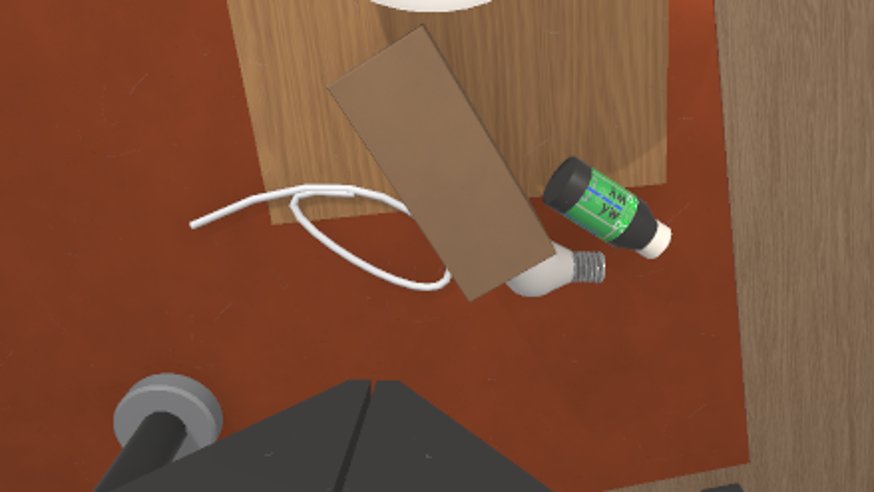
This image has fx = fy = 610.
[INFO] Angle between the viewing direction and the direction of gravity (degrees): 21 degrees
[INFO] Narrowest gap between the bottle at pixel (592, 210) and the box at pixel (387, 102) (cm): 0.9 cm
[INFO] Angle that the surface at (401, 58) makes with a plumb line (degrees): 90 degrees
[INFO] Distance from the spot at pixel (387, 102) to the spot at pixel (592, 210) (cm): 18.4 cm
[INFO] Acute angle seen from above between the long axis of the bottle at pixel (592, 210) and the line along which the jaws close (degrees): 31 degrees
